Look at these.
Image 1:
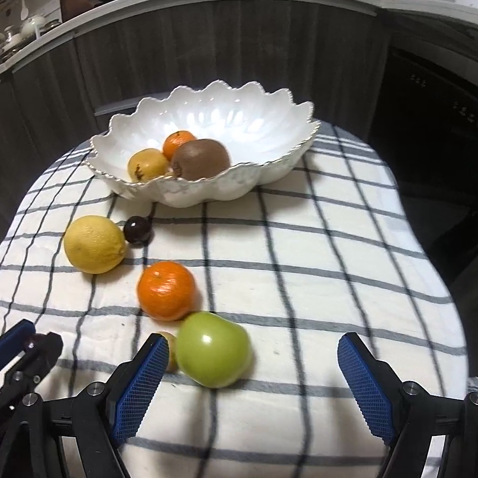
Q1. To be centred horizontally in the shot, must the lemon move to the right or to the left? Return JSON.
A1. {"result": "right"}

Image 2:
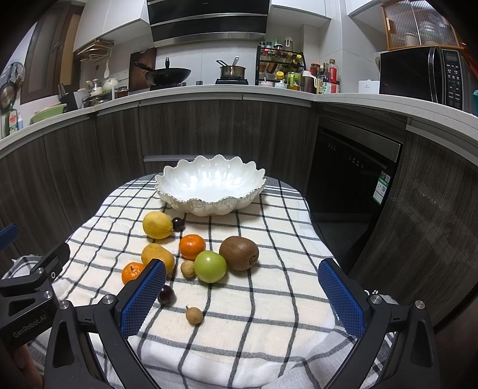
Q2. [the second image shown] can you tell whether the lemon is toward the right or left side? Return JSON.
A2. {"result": "left"}

